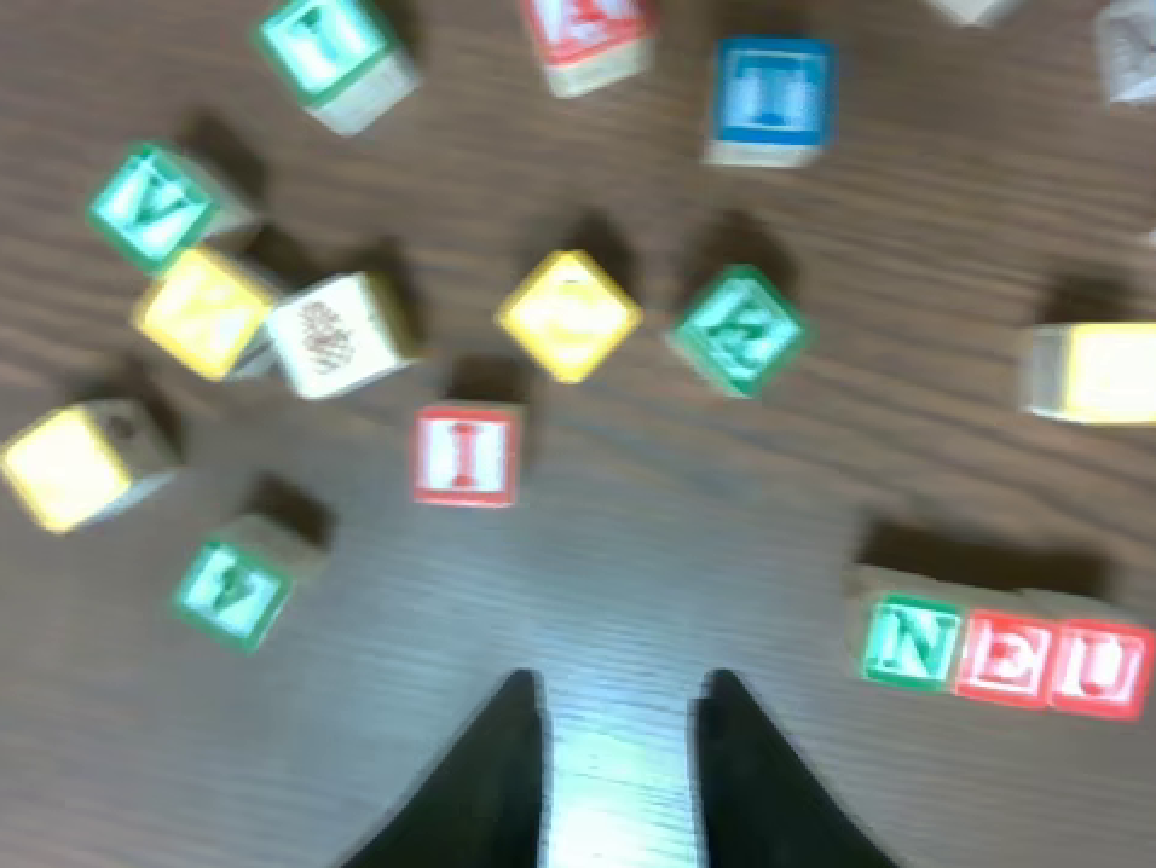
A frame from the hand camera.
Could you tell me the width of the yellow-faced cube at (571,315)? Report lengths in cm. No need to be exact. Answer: Around 3 centimeters.
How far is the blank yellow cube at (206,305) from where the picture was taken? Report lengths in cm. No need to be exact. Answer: Around 24 centimeters.
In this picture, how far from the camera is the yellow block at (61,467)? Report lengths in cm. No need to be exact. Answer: Around 24 centimeters.
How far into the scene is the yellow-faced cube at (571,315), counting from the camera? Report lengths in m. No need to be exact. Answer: Around 0.24 meters.
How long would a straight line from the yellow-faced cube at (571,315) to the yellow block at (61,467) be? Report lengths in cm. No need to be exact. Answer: Around 17 centimeters.
